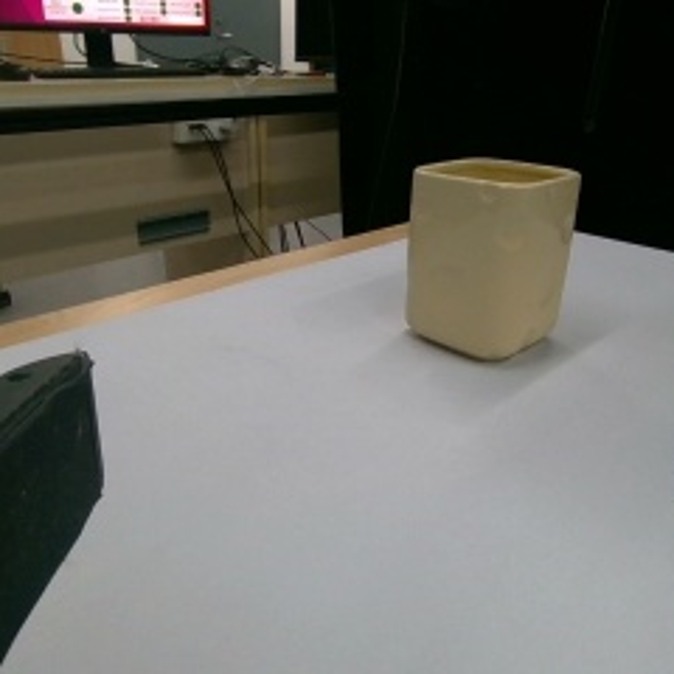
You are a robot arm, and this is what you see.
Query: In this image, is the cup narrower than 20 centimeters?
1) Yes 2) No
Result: 1)
